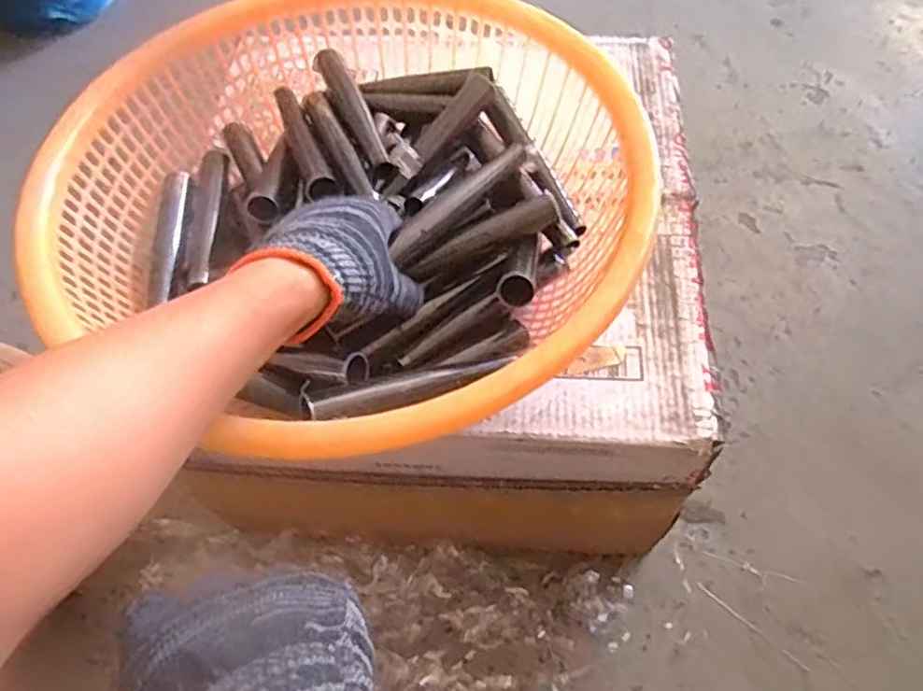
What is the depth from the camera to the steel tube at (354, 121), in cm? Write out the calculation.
Opposite edges: (322, 50), (389, 178)
Physical span parallel to the image plane: about 11.6 cm
Span in pixels = sqrt((389 - 322)^2 + (178 - 50)^2) = 144 px
Focal length: about 670 px
Depth = focal length * physical span / span in pixels = 670 * 11.6 / 144 = 54.0 cm
